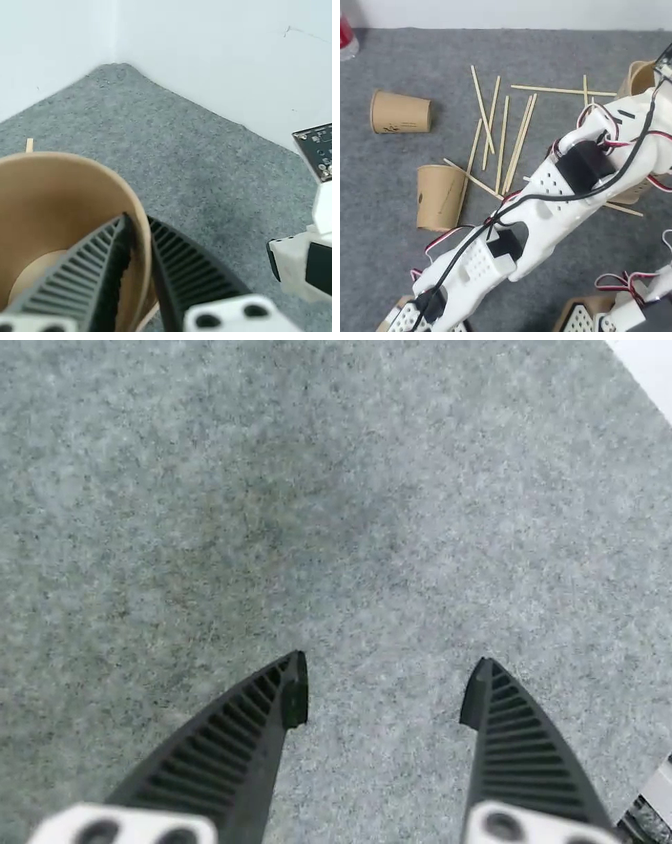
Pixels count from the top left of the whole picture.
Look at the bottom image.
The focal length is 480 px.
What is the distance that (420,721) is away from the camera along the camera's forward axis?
0.226 metres

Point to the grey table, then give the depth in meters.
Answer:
(315,486), 0.230 meters

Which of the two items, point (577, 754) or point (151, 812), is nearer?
point (151, 812)

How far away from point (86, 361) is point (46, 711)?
153 mm

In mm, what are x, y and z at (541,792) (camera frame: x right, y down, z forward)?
(37, 36, 84)

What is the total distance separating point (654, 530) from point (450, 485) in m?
0.124

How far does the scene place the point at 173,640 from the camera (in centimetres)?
20.7

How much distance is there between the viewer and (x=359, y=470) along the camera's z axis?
237mm

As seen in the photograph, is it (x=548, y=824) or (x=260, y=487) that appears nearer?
(x=548, y=824)

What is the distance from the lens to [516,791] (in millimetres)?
84

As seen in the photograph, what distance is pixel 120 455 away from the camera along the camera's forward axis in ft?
0.695

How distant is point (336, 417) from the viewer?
0.776 ft

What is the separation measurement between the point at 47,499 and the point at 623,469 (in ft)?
0.968

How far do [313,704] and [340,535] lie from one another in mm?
80

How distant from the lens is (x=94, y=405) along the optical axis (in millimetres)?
212

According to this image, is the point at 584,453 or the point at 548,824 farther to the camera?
the point at 584,453

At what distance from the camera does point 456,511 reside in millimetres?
247

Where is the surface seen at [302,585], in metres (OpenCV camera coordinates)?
(-0.013, -0.001, 0.223)
